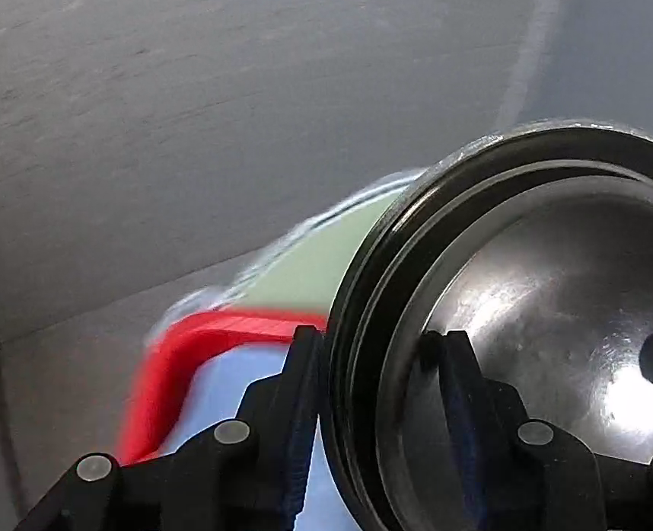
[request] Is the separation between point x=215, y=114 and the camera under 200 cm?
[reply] Yes
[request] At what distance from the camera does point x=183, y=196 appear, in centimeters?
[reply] 93.1 cm
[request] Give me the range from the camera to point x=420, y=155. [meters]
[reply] 1.122 m
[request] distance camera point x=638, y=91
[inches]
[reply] 35.9 in
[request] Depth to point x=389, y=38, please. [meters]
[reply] 0.804 m
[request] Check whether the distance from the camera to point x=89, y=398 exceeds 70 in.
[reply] No
